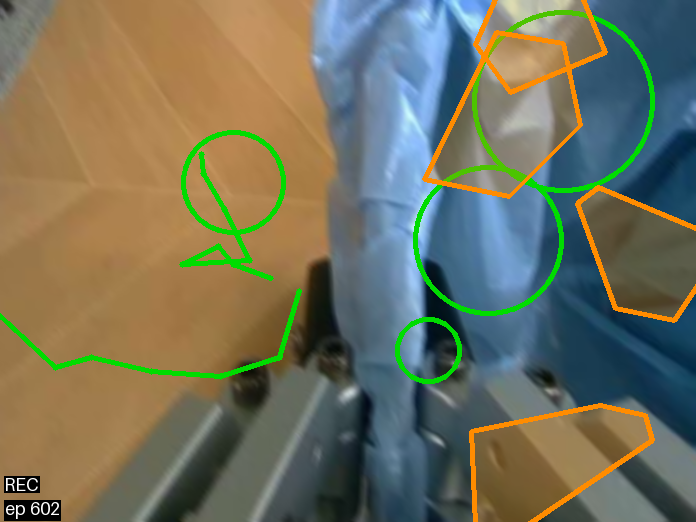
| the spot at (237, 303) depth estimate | 0.511m |
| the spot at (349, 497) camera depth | 0.098m |
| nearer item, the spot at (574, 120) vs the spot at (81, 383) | The spot at (574, 120) |
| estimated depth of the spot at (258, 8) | 0.736m |
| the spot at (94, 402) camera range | 0.460m |
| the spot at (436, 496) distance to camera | 0.095m |
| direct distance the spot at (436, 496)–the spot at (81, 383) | 0.500m |
